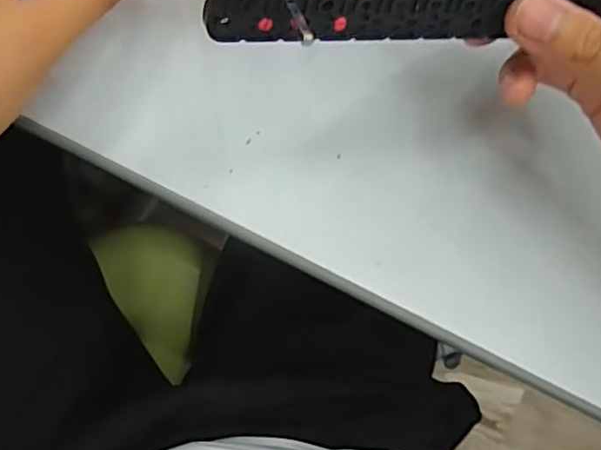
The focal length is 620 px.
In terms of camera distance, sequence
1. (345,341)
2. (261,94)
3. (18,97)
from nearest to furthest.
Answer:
(18,97) < (261,94) < (345,341)

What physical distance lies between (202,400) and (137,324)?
5.48 inches

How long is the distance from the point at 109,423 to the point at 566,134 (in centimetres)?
32.1

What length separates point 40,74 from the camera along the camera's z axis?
0.210 m

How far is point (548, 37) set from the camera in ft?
0.718

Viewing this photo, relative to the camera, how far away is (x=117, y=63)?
0.851 feet

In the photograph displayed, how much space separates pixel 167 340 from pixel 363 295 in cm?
31.2

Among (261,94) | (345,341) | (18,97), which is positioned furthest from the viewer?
(345,341)

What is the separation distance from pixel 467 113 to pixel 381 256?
7.5 centimetres

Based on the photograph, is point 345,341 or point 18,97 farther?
point 345,341

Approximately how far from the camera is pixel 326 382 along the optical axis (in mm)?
432

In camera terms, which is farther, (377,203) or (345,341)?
(345,341)

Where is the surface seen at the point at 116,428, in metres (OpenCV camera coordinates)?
(-0.126, 0.138, 0.404)

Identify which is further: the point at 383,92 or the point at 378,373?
the point at 378,373

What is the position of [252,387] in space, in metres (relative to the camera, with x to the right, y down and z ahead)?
(-0.037, 0.113, 0.432)

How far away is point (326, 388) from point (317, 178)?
202 millimetres

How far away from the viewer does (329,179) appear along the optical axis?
0.923ft

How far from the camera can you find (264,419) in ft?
1.416

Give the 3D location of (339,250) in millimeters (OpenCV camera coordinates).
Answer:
(15, 11, 281)

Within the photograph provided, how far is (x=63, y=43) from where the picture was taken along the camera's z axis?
0.693 feet

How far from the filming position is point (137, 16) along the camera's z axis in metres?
0.259

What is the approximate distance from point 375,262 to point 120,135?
0.413 ft

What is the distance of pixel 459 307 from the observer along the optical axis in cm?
29.0
